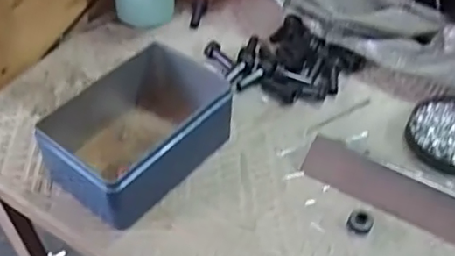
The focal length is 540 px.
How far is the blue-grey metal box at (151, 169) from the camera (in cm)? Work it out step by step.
Endpoints: (64, 190), (204, 67)
Physical size ≈ 15.8 cm
Size in pixels = sqrt((204 - 64)^2 + (190 - 67)^2) = 186 px
Distance = focal length * physical size / size in pixels = 540 * 15.8 / 186 = 45.9 cm
